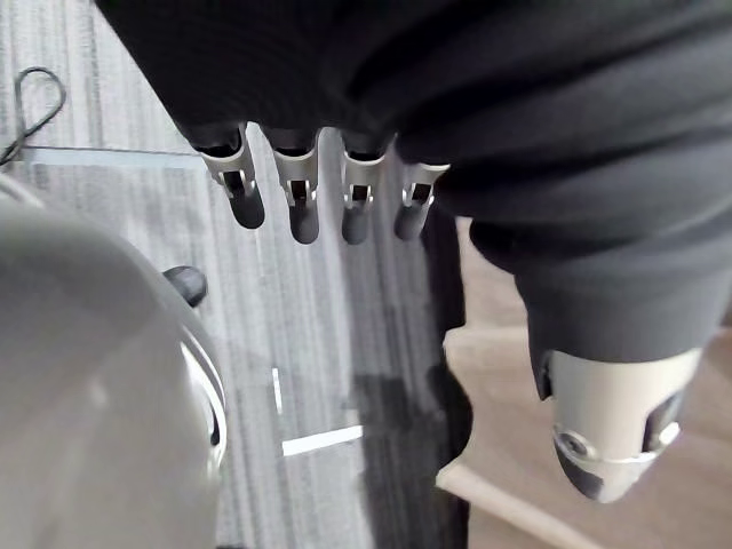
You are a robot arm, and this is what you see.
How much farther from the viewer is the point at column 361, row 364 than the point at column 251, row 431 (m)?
Approximately 0.077 m.
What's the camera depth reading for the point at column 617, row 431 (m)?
Approximately 0.071 m.
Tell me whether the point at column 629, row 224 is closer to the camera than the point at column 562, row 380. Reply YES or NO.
YES.
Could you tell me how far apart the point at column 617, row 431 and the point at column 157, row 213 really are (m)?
Approximately 0.563 m.
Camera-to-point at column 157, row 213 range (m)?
Approximately 0.487 m.
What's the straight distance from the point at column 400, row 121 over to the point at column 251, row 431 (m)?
Approximately 0.546 m.
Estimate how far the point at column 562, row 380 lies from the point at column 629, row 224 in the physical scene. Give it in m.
Approximately 0.038 m.
